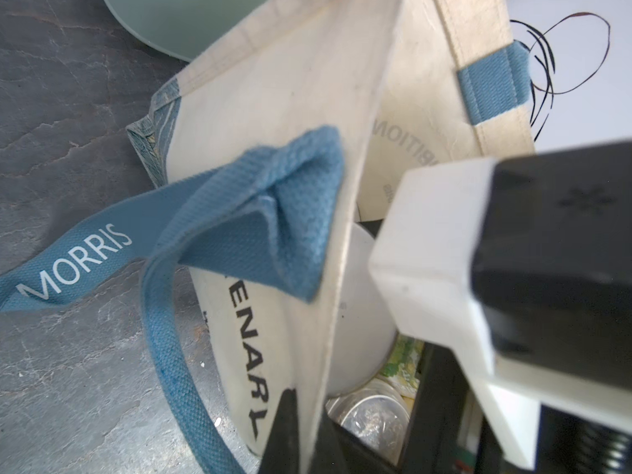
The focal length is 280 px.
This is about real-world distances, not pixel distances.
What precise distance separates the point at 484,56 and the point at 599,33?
1.881 ft

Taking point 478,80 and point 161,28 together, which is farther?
point 161,28

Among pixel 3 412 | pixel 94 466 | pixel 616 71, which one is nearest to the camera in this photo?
pixel 3 412

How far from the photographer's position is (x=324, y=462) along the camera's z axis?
0.204 feet

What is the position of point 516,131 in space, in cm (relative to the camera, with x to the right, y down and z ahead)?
(14.0, -7.0, 20.7)

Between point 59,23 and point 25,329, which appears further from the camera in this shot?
point 59,23

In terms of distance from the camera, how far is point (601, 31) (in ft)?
1.743

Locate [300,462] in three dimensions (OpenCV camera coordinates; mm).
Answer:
(-4, 48, 62)

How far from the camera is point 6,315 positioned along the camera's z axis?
0.174 m

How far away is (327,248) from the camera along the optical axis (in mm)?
72

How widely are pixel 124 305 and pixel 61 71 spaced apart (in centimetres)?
18.1

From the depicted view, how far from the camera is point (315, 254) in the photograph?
2.82 inches

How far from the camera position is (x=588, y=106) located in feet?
1.822

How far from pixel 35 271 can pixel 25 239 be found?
0.94 inches

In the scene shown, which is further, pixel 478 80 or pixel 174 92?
pixel 478 80

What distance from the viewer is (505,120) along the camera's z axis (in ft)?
0.673

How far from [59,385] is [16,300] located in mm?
64

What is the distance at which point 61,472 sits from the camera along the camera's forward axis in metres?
0.183

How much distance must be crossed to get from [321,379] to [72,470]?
0.797 feet

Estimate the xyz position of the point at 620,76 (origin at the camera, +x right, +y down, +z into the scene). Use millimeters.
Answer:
(526, -261, 524)

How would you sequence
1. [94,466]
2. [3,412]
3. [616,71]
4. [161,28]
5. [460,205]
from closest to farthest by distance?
[460,205] < [3,412] < [94,466] < [161,28] < [616,71]

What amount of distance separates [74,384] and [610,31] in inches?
34.52

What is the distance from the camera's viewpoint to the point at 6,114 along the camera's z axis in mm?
187
